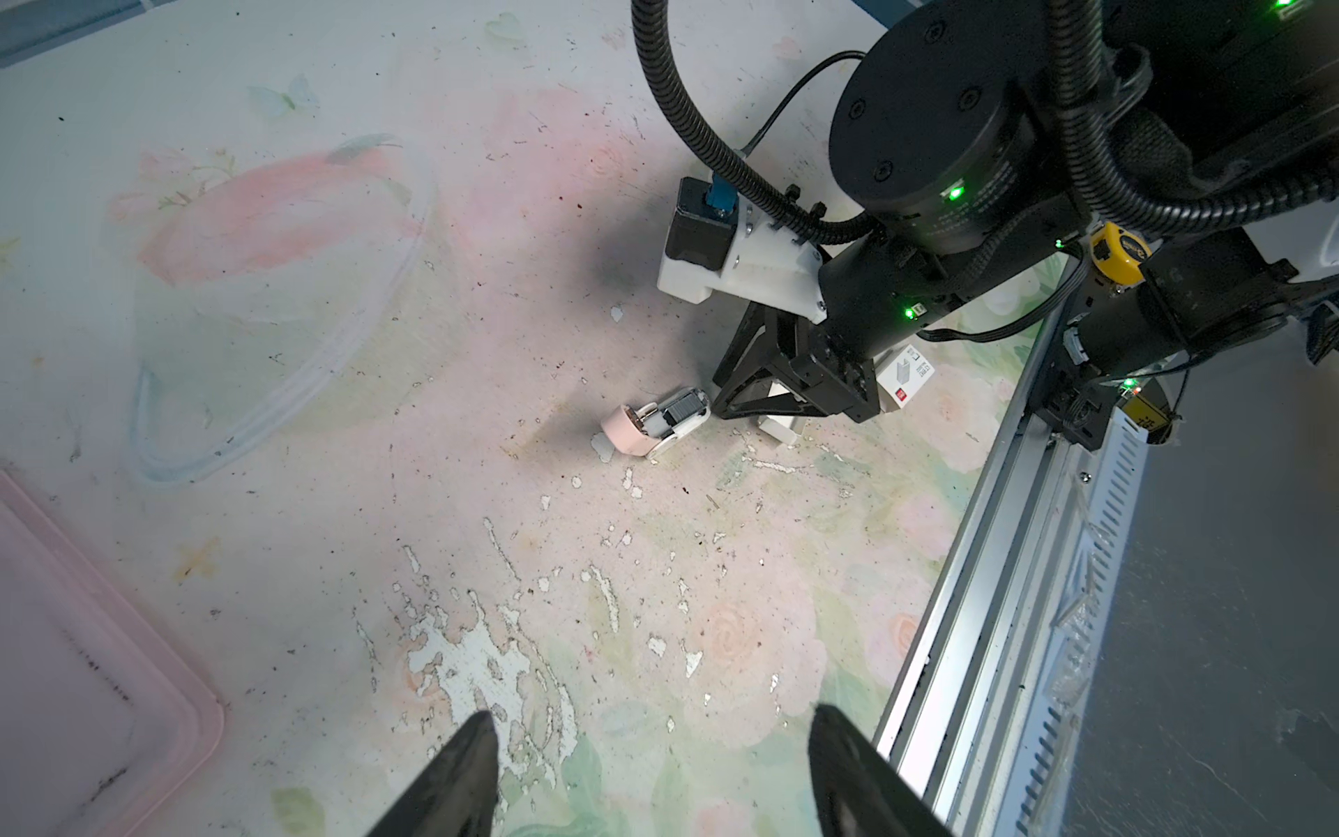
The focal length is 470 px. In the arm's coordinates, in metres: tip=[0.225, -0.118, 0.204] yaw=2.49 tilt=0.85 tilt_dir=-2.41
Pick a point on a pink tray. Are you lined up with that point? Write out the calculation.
Pink tray: pixel (109, 716)
Spot straight below the gripper: (577, 677)
Gap right in the image ≈ -0.210 m
Gap up in the image ≈ -0.010 m
Image right, in the arm's axes = (cos(yaw), sin(yaw)) = (cos(2.49), sin(2.49)) = (-0.795, 0.606)
Image up, in the arm's axes = (-sin(yaw), cos(yaw)) = (-0.606, -0.795)
Move = gap right × image right + gap up × image up = -0.210 × (-0.795, 0.606) + (-0.010) × (-0.606, -0.795) = (0.173, -0.119) m
New position = tip + move = (0.225, -0.118) + (0.173, -0.119) = (0.398, -0.237) m
Length of the move = √(0.173² + (-0.119)²) = 0.210 m
Lined up (within 0.02 m)? 0.210 ≥ 0.02, so no
